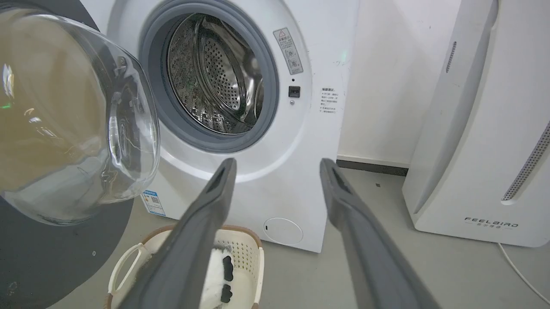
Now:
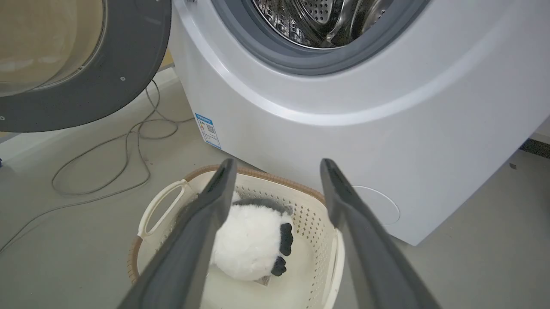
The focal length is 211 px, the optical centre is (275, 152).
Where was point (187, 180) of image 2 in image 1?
[143, 243]
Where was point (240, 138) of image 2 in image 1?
[183, 202]
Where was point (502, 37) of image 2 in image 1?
[306, 132]
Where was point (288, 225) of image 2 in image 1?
[229, 257]
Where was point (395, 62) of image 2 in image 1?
[270, 144]
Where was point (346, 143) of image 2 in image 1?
[258, 191]
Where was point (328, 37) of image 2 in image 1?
[242, 117]
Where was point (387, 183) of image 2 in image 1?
[288, 212]
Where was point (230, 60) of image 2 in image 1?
[171, 147]
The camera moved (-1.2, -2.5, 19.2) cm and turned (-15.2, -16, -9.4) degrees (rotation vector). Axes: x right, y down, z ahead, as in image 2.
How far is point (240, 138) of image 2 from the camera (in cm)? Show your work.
In image 1: (183, 202)
Lens distortion: small
Without the rotation = (183, 202) rotated by (15.2, 16, 9.4) degrees = (246, 134)
Disparity in x = 246 − 240 = 6 px, too small to triangulate
Depth ≈ 51.3 cm
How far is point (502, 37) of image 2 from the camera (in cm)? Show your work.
In image 1: (306, 132)
Lens distortion: too large to triangulate
Depth ≈ 17.6 cm
